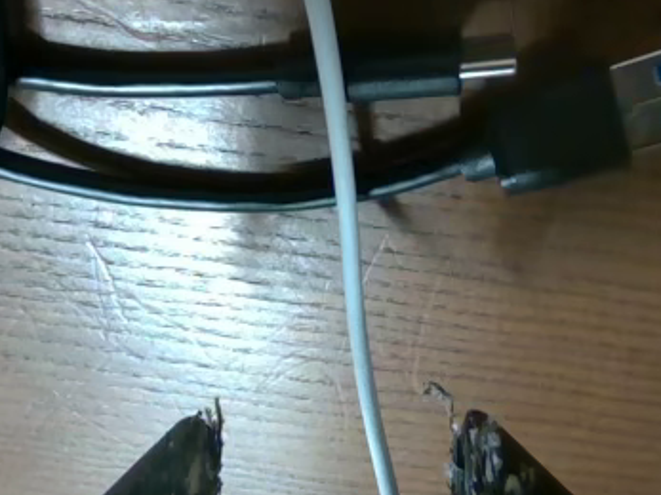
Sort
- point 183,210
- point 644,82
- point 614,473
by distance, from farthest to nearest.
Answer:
point 614,473 > point 183,210 > point 644,82

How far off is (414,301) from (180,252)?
44 mm

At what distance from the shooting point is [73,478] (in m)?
0.156

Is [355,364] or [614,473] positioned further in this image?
[614,473]

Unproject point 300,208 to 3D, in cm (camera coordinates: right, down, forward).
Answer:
(-0.5, -0.6, 10.2)

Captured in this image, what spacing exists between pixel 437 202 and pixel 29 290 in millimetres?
78

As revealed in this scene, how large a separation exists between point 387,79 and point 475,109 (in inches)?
0.67

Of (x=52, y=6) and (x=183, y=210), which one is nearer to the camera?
(x=52, y=6)

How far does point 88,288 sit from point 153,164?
3.2 cm

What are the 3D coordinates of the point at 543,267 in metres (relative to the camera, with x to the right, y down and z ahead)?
(0.039, 0.004, 0.112)

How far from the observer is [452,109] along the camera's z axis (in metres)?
0.094

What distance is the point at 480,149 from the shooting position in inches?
3.58

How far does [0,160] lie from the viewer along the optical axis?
0.313ft

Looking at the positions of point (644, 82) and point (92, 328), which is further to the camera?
point (92, 328)

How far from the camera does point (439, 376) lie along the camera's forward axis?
13.0 centimetres

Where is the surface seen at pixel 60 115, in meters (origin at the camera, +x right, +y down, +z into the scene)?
(-0.042, -0.021, 0.095)

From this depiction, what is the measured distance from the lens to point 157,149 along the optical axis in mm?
99

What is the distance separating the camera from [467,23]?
0.283 ft

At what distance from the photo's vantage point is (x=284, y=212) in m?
0.106

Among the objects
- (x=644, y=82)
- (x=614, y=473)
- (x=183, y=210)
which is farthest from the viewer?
(x=614, y=473)

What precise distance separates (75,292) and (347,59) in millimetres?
69

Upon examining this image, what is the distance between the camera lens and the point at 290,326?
0.122 metres

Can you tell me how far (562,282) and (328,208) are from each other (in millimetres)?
46
